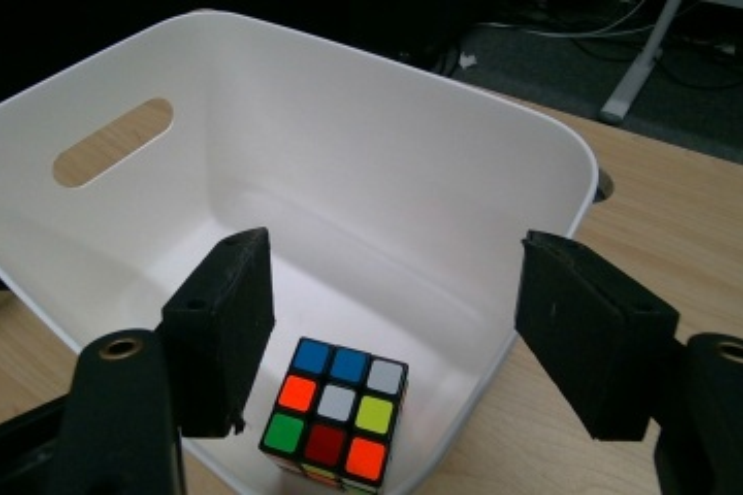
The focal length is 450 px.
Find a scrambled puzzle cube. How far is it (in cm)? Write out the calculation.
Pixel: (331, 430)
Endpoints: (276, 399), (393, 432)
Span in pixels = √((393 - 276)² + (432 - 399)²) = 122 px
Actual span ≈ 5.6 cm
Distance = focal length · actual span / span in pixels = 450 · 5.6 / 122 = 20.7 cm
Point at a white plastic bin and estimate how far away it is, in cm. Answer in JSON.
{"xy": [397, 172], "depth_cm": 27.3}
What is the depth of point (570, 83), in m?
1.535
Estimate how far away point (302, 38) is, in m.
0.250
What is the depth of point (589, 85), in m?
1.524
